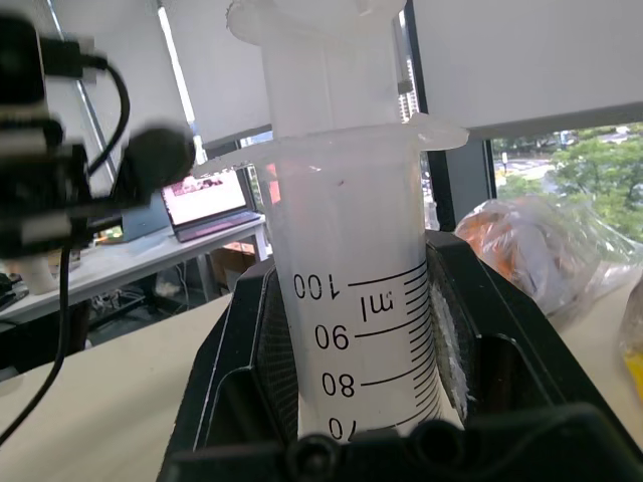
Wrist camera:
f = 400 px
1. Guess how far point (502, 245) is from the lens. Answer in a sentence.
In this image, the depth of point (502, 245) is roughly 368 millimetres.
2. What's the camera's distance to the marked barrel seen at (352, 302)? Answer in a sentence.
The range from the camera to the marked barrel seen at (352, 302) is 75 millimetres.
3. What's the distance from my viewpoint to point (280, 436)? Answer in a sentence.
The z-distance from the camera to point (280, 436) is 65 millimetres.
